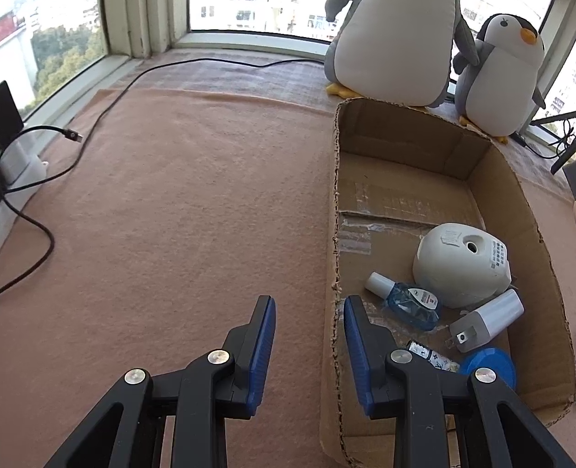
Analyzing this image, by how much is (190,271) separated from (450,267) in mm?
172

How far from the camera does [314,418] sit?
14.0 cm

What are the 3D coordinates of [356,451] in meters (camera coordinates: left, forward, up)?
(-0.035, 0.118, -0.120)

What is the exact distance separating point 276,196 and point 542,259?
0.223 meters

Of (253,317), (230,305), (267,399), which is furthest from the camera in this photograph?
(230,305)

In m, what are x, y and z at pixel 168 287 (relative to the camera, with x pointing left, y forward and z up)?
(0.081, 0.178, -0.036)

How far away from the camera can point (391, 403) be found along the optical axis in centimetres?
6.4

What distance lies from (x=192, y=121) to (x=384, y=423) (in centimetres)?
32.3

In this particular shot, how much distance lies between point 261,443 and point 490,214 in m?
0.267

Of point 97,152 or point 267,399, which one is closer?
point 267,399

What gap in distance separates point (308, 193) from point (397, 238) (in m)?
0.083

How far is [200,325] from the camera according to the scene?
166 mm

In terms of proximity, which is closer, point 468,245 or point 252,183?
point 468,245

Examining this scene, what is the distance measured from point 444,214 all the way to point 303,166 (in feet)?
0.452

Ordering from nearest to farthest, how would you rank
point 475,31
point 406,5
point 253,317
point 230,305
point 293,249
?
point 253,317 → point 230,305 → point 293,249 → point 406,5 → point 475,31

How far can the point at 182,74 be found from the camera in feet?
1.166

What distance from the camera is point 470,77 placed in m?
0.304

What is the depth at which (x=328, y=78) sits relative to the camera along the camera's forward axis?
0.353m

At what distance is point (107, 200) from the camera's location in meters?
0.214

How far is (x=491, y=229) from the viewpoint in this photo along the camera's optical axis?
21.6cm

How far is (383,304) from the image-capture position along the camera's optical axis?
0.582 ft

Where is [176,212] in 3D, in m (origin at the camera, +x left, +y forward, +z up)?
(0.089, 0.213, 0.016)

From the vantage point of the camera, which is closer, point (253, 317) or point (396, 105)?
point (253, 317)
